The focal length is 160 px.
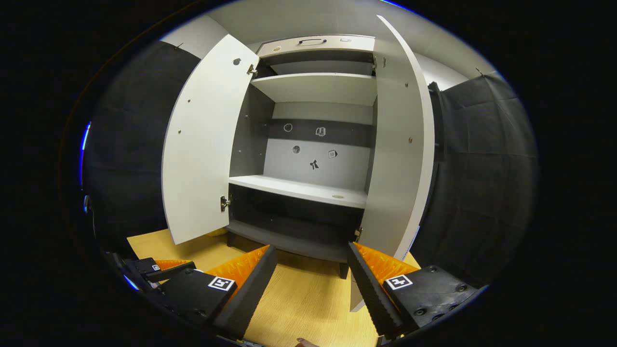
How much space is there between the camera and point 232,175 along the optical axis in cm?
53.5

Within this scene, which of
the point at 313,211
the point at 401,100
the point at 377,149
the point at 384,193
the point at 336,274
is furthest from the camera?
the point at 313,211

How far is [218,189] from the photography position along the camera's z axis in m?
0.462

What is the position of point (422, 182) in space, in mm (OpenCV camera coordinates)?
(123, 6, 136)

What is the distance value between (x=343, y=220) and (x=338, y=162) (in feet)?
1.071

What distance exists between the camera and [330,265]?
1.754 feet

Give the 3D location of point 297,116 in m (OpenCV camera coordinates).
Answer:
(-0.059, -0.334, 0.691)

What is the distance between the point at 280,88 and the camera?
0.544 metres

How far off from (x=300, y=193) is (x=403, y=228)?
32.8 centimetres

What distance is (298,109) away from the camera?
2.253 ft

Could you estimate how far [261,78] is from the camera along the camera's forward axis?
0.468m

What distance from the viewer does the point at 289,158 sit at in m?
0.719

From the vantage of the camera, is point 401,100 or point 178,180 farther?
point 178,180

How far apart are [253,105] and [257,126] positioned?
0.350ft

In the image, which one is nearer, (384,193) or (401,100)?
(401,100)

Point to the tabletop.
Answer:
[308,298]

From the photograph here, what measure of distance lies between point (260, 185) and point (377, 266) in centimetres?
44.7

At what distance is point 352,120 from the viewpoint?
0.631 meters
